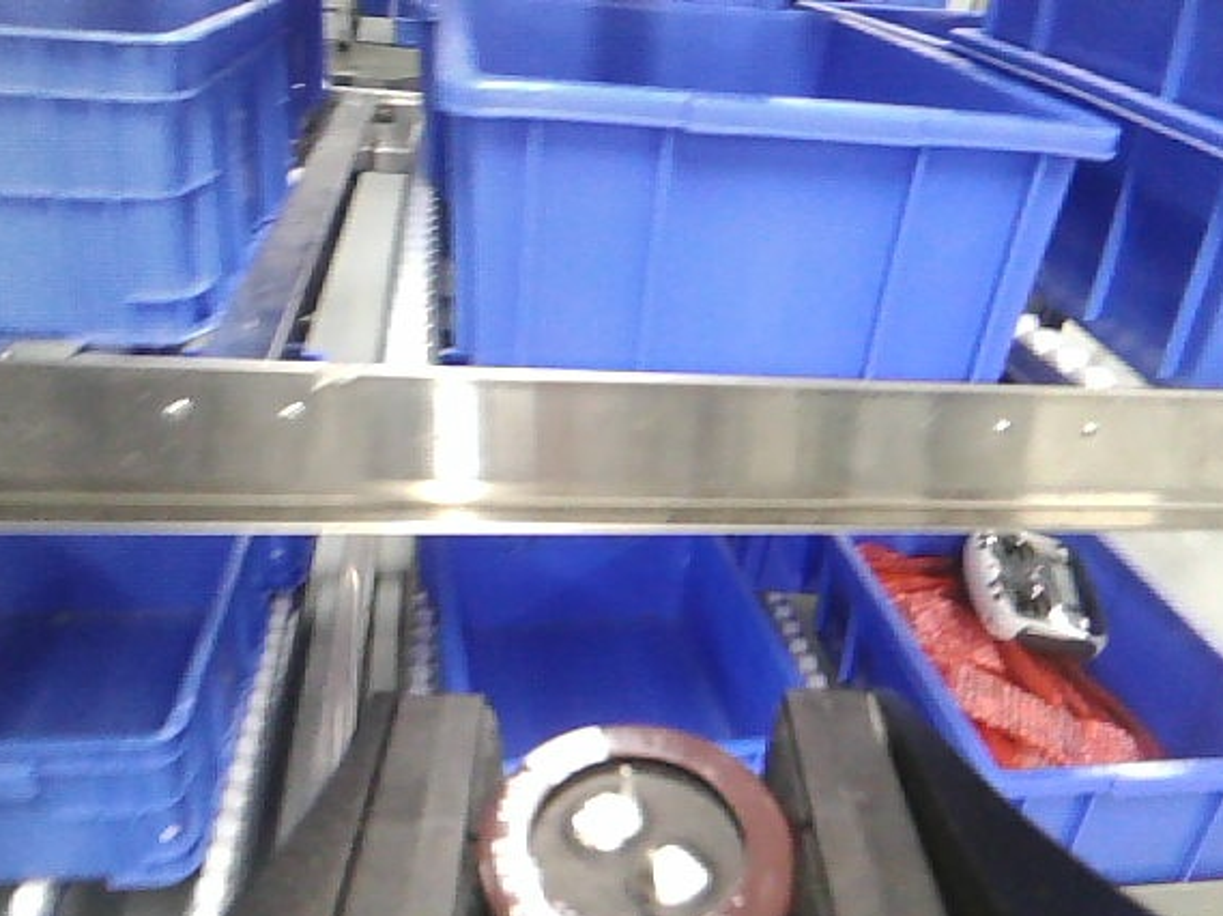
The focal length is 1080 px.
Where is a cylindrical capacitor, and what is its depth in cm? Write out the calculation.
Location: (637, 863)
Edges: (482, 874), (794, 874)
Span in pixels = 794 − 482 = 312 px
Real span ≈ 2.5 cm
Distance = focal length × real span / span in pixels = 1080 × 2.5 / 312 = 8.7 cm
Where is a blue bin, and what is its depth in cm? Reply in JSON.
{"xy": [592, 624], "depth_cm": 124.4}
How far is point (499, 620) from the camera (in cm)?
120.1
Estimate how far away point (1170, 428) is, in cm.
63.3
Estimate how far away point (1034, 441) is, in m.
0.640
